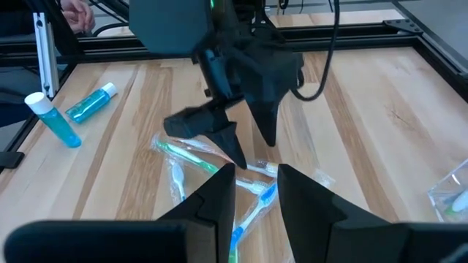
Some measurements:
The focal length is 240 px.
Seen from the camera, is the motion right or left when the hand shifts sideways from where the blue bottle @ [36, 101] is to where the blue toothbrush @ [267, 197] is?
Right
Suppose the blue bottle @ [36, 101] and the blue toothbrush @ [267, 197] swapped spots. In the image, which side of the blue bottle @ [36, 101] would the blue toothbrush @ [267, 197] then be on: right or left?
Left
